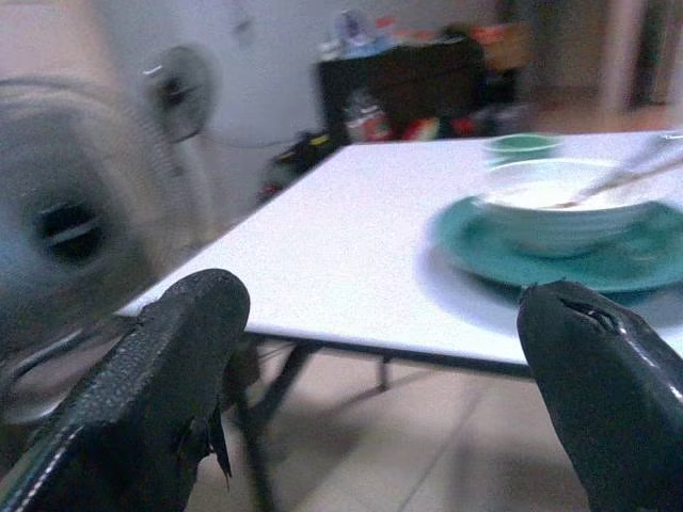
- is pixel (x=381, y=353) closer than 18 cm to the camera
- No.
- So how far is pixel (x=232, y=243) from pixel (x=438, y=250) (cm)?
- About 26.4 cm.
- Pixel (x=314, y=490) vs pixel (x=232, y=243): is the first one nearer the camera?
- No.
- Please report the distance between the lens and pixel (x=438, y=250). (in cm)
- About 46.1 cm.
